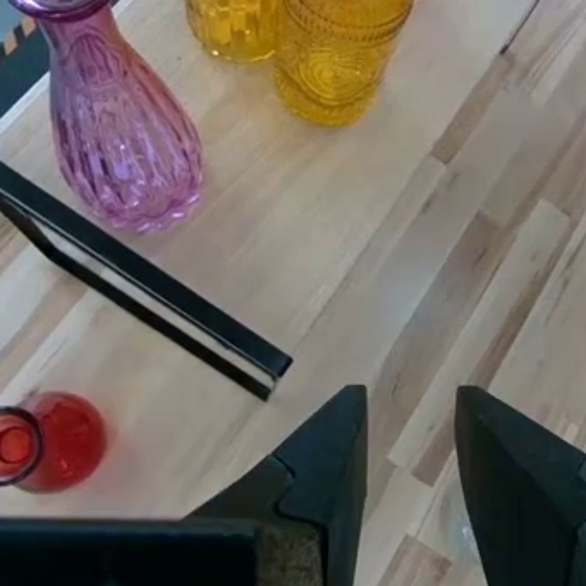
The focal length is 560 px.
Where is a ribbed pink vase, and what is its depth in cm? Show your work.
Location: (126, 131)
Opposite edges: (54, 124), (168, 90)
Apparent span = sqrt((168 - 54)^2 + (124 - 90)^2) = 119 px
Real span ≈ 4.8 cm
Depth = focal length * real span / apparent span = 560 * 4.8 / 119 = 22.6 cm
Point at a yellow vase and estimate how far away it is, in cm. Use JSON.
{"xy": [335, 36], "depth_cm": 25.8}
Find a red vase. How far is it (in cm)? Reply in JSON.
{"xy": [30, 444], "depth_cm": 31.4}
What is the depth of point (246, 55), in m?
0.325
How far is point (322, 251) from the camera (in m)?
0.316
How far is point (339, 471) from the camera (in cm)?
7.0
